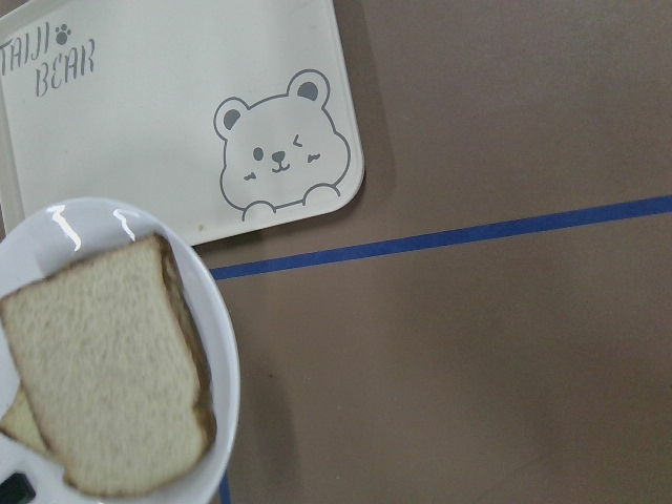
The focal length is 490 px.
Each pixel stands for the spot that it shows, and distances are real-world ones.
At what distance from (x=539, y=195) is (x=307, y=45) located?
0.202m

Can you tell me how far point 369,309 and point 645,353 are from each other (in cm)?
17.9

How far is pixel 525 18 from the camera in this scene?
0.315 metres

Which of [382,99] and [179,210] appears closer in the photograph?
[382,99]

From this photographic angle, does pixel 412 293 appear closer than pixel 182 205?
Yes

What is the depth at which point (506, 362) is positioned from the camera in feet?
1.074

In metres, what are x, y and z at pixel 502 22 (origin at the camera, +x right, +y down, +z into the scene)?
(0.109, -0.151, 0.320)

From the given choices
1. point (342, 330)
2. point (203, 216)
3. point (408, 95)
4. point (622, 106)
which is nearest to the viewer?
point (622, 106)

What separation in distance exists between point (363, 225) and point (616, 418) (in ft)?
0.680

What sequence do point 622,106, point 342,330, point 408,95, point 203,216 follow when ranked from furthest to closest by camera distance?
1. point 203,216
2. point 342,330
3. point 408,95
4. point 622,106

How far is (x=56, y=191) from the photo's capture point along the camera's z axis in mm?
468

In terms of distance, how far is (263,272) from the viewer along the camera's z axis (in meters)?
0.391

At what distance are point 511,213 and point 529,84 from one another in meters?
0.084

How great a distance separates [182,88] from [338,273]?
0.683 feet

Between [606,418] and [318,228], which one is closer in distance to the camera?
[606,418]

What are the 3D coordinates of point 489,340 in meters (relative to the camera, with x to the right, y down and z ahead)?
(0.104, 0.062, 0.331)

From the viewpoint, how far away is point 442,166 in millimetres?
338

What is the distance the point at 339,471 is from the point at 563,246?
233 millimetres

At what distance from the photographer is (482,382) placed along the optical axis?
33.3 cm

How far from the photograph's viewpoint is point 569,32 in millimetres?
306

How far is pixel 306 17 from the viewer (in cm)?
36.8

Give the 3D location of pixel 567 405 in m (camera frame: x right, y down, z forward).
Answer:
(0.150, 0.101, 0.315)

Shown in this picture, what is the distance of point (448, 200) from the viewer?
33.7cm
